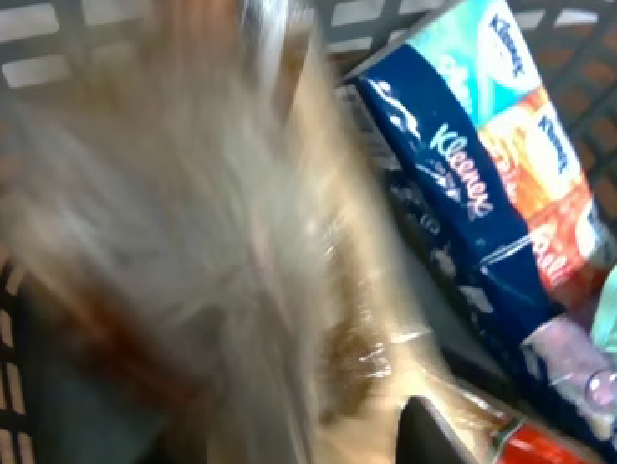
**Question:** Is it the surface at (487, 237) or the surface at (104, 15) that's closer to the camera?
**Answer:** the surface at (104, 15)

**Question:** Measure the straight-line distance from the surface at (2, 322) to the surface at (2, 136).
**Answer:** 10.2 centimetres

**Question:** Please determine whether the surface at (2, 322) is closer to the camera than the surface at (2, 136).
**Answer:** no

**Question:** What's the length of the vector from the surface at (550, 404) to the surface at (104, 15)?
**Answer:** 27.7 centimetres

